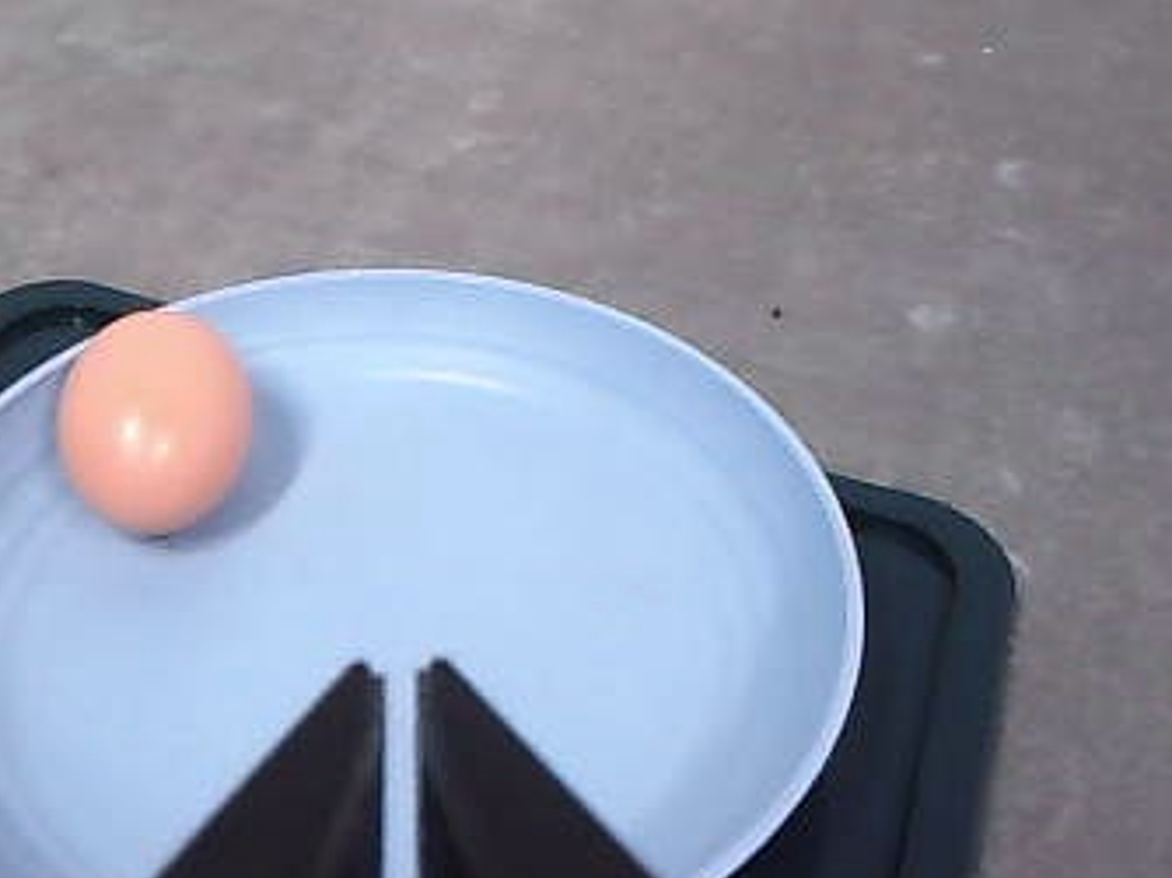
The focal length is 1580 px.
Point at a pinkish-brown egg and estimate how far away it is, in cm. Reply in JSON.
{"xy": [159, 404], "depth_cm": 34.0}
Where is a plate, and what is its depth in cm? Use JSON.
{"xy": [509, 480], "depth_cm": 36.6}
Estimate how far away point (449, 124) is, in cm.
51.5
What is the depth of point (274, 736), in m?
0.315
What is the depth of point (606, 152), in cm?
50.0
